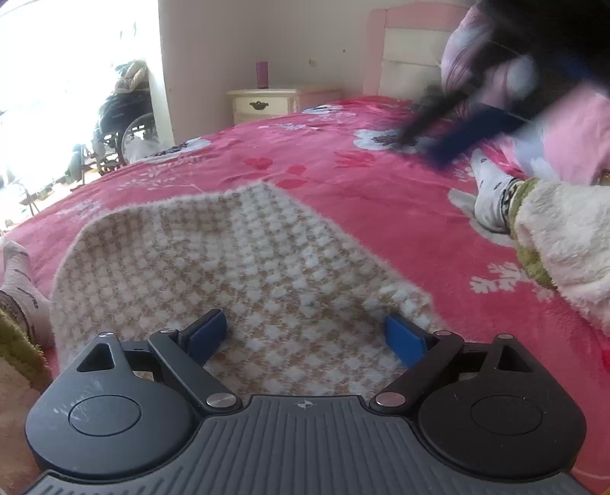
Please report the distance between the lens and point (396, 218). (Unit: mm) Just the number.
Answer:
373
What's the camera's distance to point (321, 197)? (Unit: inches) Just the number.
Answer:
17
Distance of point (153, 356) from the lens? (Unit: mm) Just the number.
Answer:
84
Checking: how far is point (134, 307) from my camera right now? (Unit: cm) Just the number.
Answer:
16
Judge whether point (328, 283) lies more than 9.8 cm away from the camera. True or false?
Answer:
True
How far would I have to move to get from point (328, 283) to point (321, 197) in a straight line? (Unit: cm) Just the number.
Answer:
28
